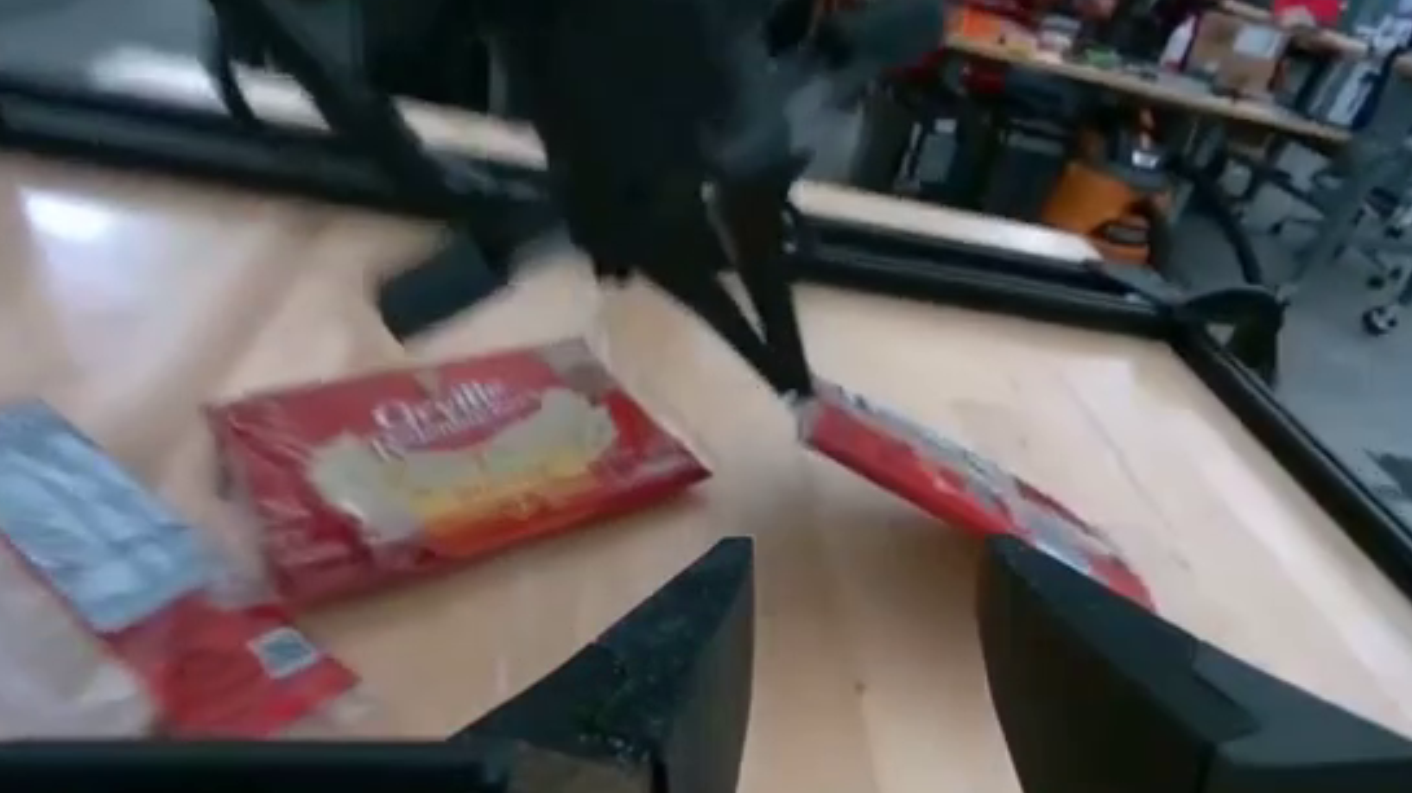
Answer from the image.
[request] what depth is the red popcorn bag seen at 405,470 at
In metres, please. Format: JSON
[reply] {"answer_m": 0.287}
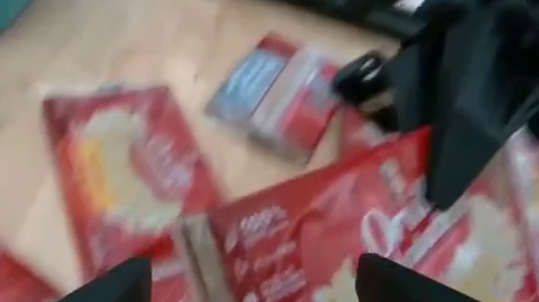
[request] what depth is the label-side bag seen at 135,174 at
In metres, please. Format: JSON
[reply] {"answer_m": 0.306}
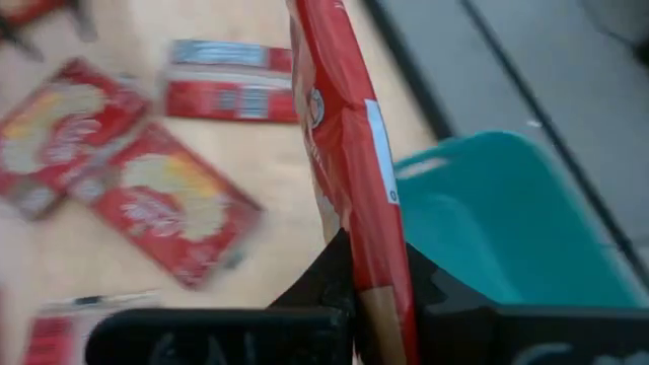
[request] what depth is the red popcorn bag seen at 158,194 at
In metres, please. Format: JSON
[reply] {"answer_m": 0.323}
